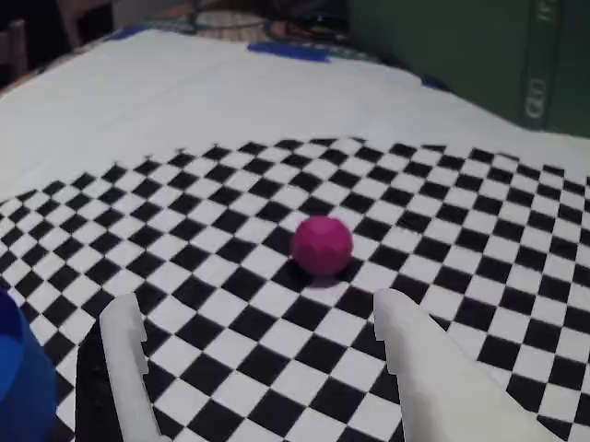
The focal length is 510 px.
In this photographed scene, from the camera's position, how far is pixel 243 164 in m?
0.370

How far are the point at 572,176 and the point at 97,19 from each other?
1.153 meters

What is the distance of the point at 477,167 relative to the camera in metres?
0.374

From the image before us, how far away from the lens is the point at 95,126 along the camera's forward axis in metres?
0.430

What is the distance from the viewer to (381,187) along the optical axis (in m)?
0.352

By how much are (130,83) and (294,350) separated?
40.9 cm

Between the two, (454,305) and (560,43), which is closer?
(454,305)

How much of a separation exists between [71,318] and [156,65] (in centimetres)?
39.6

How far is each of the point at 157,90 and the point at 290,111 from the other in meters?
0.161

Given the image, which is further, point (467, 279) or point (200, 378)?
point (467, 279)

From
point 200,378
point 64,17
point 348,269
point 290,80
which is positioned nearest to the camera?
point 200,378

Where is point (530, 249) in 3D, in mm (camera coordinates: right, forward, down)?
(126, 298, 20)

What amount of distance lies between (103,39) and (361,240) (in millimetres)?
613

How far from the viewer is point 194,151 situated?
386 mm

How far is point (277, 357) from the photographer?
0.236m

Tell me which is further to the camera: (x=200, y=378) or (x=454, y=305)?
(x=454, y=305)

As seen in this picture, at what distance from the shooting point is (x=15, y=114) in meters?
0.471

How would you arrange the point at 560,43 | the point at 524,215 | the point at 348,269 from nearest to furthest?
the point at 348,269 < the point at 524,215 < the point at 560,43

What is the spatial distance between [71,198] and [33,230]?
0.143 feet

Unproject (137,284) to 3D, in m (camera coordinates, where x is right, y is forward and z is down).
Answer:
(-0.111, 0.270, 0.038)

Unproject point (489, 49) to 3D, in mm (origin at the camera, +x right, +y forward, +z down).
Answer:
(146, 421, -155)

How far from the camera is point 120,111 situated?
45.4cm

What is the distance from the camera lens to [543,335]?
242mm
